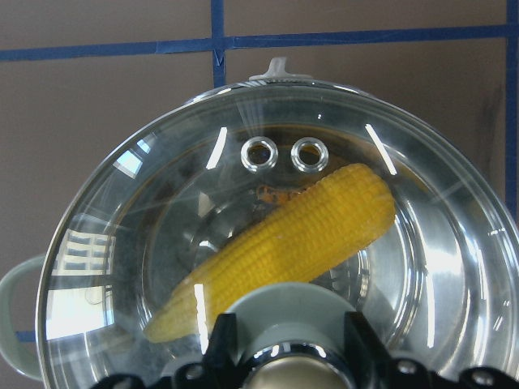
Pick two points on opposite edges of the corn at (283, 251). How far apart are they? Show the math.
True size: about 17.8 cm
Endpoints: (149, 340), (386, 184)
Size in pixels = sqrt((386 - 149)^2 + (340 - 184)^2) = 284 px
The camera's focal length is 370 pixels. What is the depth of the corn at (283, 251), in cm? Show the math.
Depth = focal length * true size / size in pixels = 370 * 17.8 / 284 = 23.2 cm
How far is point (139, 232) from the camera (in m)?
0.234
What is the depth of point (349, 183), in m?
0.224
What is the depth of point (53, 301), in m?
0.192
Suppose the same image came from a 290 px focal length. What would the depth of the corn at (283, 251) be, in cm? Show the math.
Depth = focal length * true size / size in pixels = 290 * 17.8 / 284 = 18.2 cm
